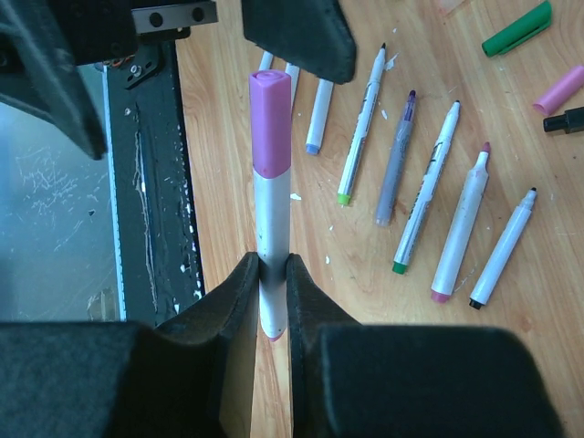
- the purple cap near (270,87) measured width: 12 millimetres.
- the purple cap near (270,87) longest dimension: 32 millimetres.
- shallower of the magenta cap near (560,91) and the purple cap near (270,87): The purple cap.
